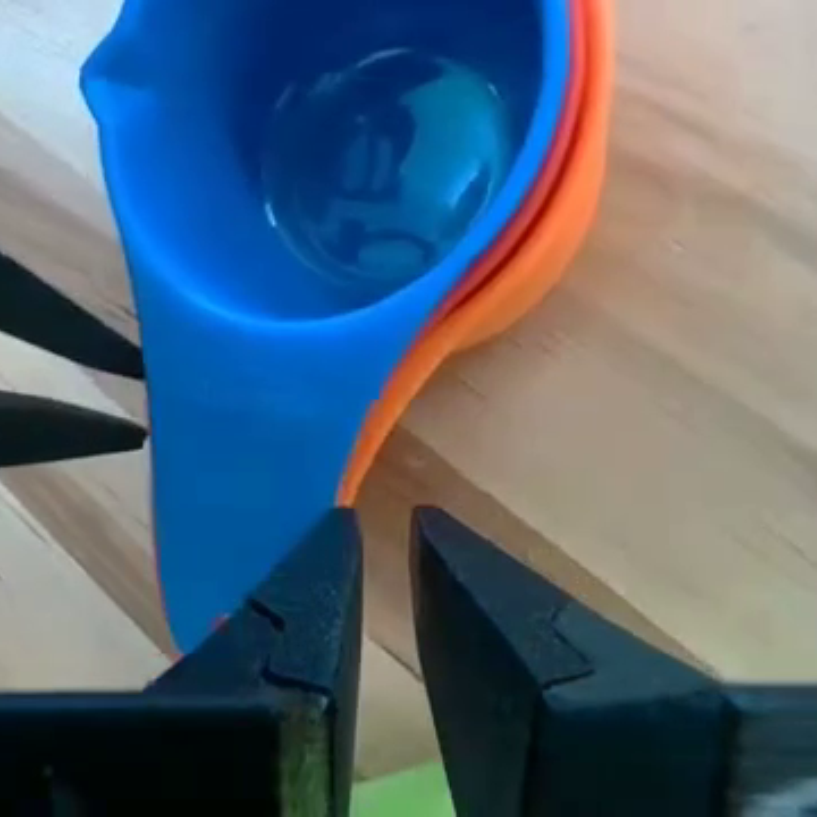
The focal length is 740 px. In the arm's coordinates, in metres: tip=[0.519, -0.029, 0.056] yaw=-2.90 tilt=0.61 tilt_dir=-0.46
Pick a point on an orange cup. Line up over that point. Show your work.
Orange cup: at (523, 250)
Going straight down, the gripper lands at: (489, 502)
Error right in the picture ~ 0.019 m
Error up in the picture ~ 0.041 m
Picture right, in the arm's axes = (cos(yaw), sin(yaw)) = (cos(-2.90), sin(-2.90)) = (-0.971, -0.239)
Picture up, in the arm's axes = (-sin(yaw), cos(yaw)) = (0.239, -0.971)
Move = error right * picture right + error up * picture up = 0.019 * (-0.971, -0.239) + 0.041 * (0.239, -0.971) = (-0.009, -0.044) m
New position = tip + move = (0.519, -0.029) + (-0.009, -0.044) = (0.510, -0.073) m
Distance to move = sqrt((-0.009)**2 + (-0.044)**2) = 0.045 m
Lined up before moving (within 0.02 m)? 0.045 >= 0.02, so no
